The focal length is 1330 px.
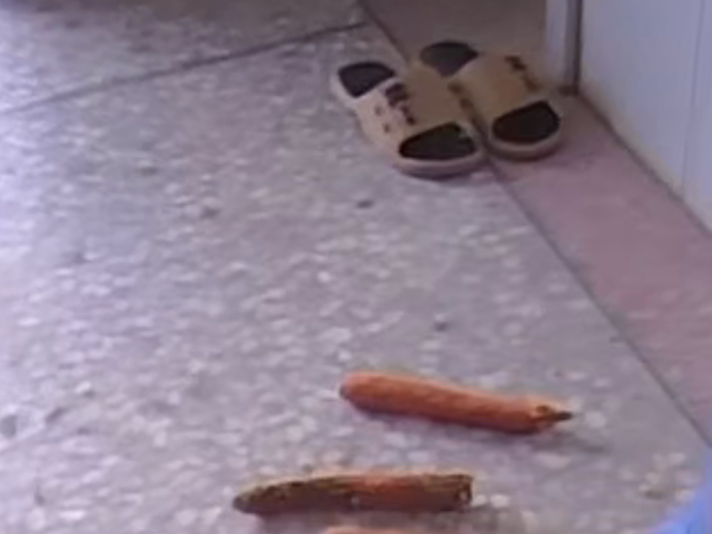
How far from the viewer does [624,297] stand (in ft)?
4.599

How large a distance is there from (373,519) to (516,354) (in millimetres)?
247

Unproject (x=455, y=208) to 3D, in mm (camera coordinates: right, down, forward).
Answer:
(116, -68, 1546)

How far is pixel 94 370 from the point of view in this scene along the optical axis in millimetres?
1362

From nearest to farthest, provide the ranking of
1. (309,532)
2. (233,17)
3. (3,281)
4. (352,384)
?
(309,532)
(352,384)
(3,281)
(233,17)

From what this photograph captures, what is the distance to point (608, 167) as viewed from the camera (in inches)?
61.49

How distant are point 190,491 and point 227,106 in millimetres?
668

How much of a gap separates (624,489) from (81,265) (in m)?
0.670

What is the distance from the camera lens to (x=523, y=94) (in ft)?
5.552

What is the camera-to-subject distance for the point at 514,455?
1.228m

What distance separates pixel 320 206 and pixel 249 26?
1.594 ft

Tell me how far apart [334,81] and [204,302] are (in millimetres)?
455

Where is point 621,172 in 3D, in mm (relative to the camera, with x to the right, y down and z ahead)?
(313, -111, 1556)

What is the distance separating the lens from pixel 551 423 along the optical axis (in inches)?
49.42

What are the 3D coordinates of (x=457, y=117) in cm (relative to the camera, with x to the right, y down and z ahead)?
(12.4, -18.3, 162.2)

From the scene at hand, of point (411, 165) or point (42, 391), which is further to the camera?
point (411, 165)

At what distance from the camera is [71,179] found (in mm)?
1658

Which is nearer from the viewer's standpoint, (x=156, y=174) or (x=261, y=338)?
(x=261, y=338)

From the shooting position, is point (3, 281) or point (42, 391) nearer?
point (42, 391)

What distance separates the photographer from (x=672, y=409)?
126.7 centimetres

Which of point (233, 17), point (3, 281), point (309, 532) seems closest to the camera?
point (309, 532)

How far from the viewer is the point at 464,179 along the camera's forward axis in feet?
5.189

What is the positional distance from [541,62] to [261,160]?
1.303 ft
